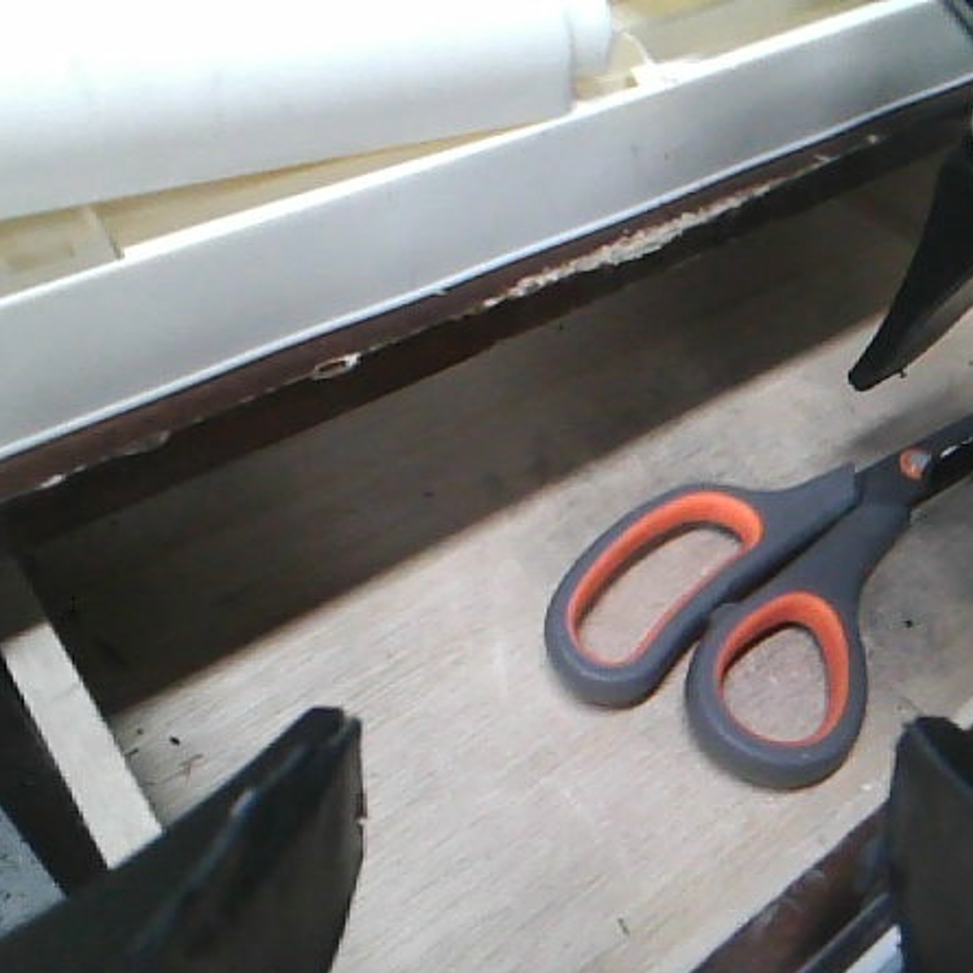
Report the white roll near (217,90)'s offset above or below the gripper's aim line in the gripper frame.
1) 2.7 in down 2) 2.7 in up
2
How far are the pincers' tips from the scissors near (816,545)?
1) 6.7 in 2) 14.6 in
1
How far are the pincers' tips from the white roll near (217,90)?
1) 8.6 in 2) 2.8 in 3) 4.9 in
3
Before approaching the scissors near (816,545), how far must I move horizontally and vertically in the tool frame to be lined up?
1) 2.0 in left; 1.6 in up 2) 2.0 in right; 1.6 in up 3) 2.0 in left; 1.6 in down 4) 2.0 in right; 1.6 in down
4
